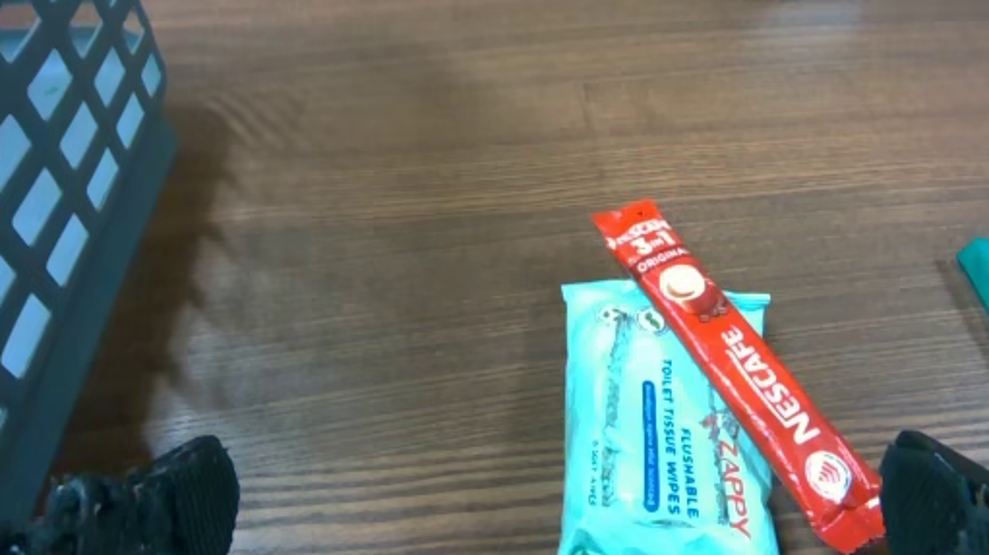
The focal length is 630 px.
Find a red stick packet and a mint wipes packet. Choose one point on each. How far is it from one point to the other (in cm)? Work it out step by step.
Red stick packet: at (833, 484), depth ≈ 19.8 cm
Mint wipes packet: at (668, 525), depth ≈ 18.8 cm
Gap in the image plane ≈ 5.4 cm
Depth gap = 19.8 - 18.8 = 1.0 cm
Distance = √(gap in the image plane² + depth gap²) = √(5.4² + 1.0²) = 5.5 cm
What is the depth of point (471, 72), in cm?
38.4
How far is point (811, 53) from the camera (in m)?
0.411
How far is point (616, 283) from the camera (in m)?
0.257
